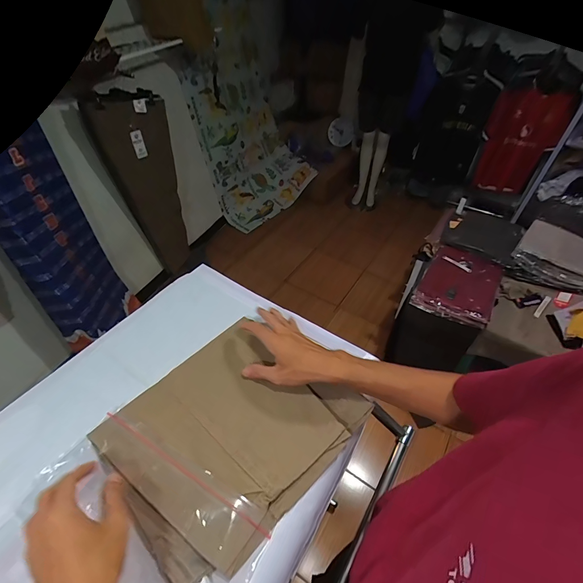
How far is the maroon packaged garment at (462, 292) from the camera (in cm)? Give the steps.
Edge pixels: (418, 283), (493, 308)
Physical span ~ 32.5 cm
Span in pixels = sqrt((493 - 418)**2 + (308 - 283)**2) = 79 px
Focal length ~ 320 px
Depth = focal length * physical span / span in pixels = 320 * 32.5 / 79 = 131.6 cm
